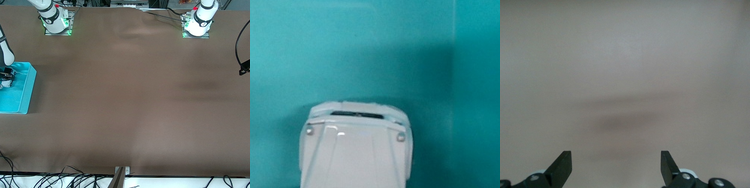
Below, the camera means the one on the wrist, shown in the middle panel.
For the spot at pixel (291, 7) versus the white jeep toy at (353, 165), the deeper object is the spot at pixel (291, 7).
From the lens, the spot at pixel (452, 71) is about 16.3 cm away.
Measured from the camera, the spot at pixel (299, 46) is 14.7 cm away.
